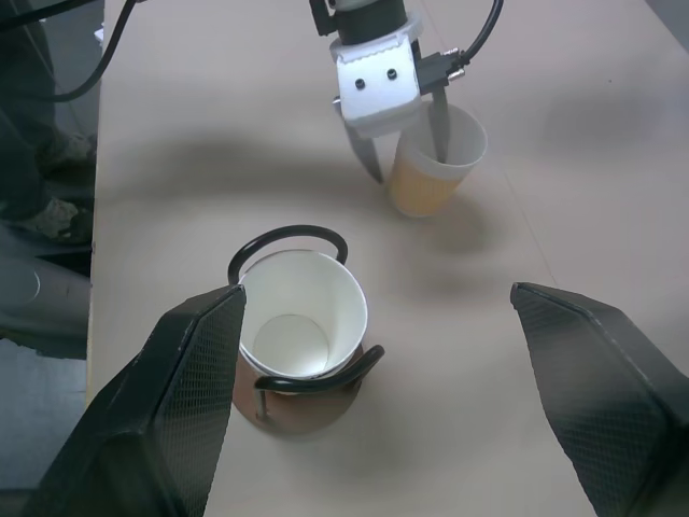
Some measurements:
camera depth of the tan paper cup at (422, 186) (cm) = 35.4
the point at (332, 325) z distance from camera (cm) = 30.3
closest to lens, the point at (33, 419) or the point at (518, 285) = point at (518, 285)
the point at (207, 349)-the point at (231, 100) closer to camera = point at (207, 349)
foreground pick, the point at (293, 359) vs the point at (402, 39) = point at (402, 39)
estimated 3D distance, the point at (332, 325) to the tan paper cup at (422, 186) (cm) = 14.1
